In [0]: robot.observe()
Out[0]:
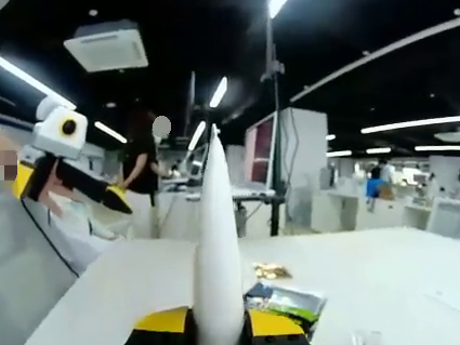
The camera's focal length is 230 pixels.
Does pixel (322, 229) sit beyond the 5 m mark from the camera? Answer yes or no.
no
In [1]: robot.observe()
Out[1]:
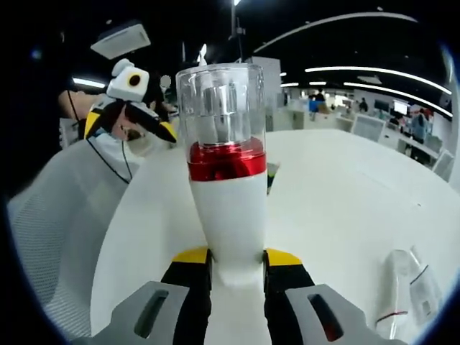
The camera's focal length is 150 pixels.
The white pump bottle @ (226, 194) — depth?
~0.07 m
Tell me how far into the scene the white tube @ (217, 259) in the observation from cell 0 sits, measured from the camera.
~0.09 m
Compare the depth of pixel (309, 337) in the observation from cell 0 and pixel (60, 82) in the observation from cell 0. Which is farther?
pixel (60, 82) in the observation from cell 0
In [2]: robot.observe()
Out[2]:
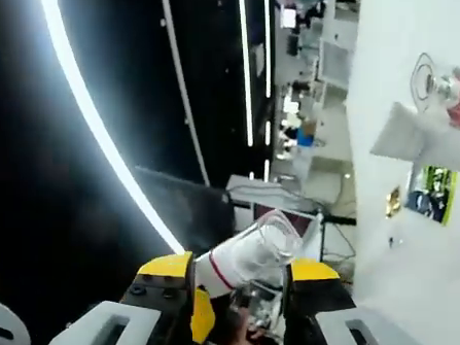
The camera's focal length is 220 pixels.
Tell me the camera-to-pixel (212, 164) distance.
~4.69 m
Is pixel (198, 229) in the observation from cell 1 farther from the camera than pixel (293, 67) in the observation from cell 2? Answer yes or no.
no
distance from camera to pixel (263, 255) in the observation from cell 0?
~0.49 m
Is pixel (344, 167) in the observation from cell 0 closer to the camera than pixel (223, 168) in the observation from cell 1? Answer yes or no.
no
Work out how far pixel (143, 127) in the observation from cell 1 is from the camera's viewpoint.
~0.23 m
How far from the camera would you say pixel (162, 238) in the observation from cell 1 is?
~0.18 m
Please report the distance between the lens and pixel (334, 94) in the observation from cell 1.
~4.07 m
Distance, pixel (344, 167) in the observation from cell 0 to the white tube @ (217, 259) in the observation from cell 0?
~5.74 m
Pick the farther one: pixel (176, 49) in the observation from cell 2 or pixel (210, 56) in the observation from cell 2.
pixel (210, 56) in the observation from cell 2
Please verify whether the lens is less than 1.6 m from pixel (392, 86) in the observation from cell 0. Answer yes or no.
no
